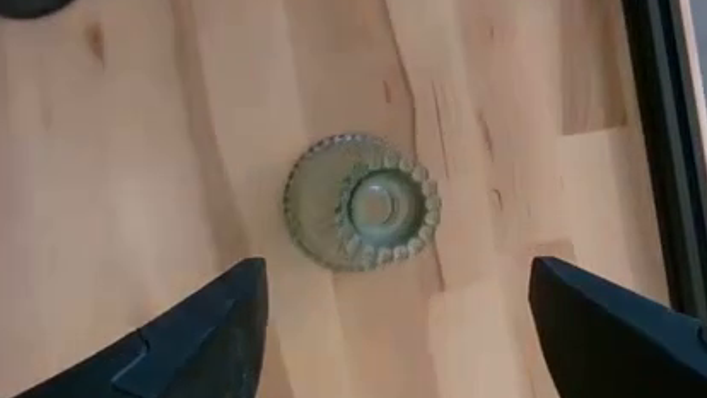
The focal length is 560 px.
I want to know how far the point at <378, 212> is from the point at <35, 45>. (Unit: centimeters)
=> About 19 cm
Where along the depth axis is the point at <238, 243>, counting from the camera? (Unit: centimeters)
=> About 28 cm
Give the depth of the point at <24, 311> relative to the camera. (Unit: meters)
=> About 0.26 m
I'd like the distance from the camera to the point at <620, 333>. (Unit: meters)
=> About 0.08 m
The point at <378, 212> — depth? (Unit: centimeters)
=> About 19 cm
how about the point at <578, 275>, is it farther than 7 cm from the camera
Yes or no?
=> Yes
